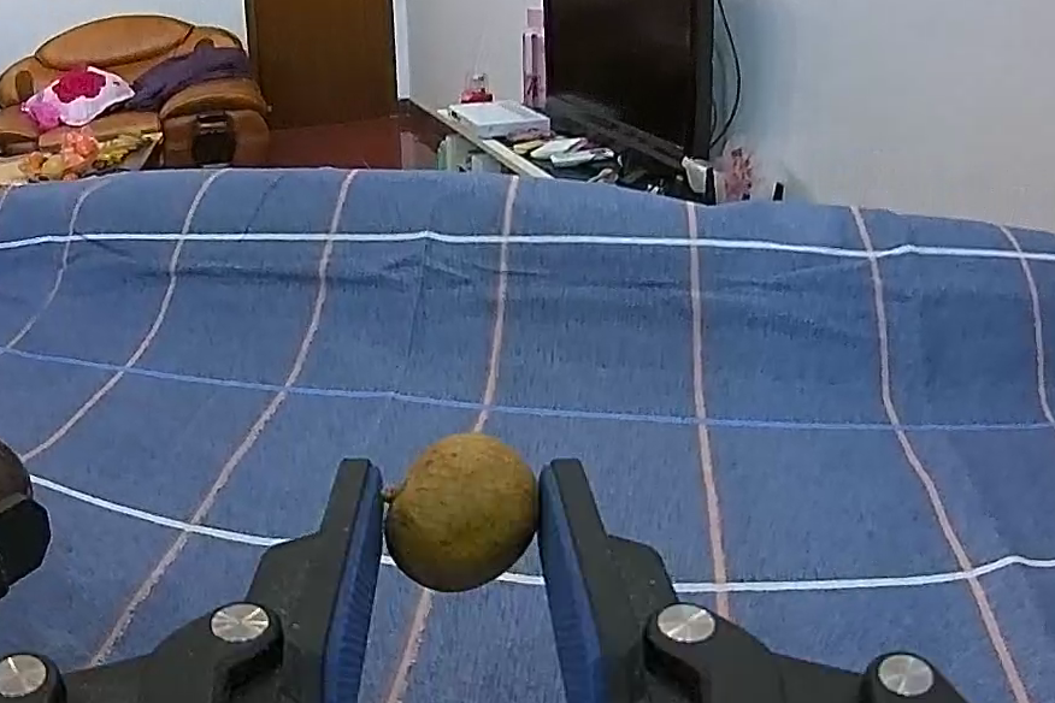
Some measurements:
Of the small round yellow-brown fruit near column 460, row 512 and the blue checked tablecloth near column 685, row 352, the one with the larger depth is the blue checked tablecloth.
A grasp on the small round yellow-brown fruit near column 460, row 512 requires a jaw opening of about 1 inch.
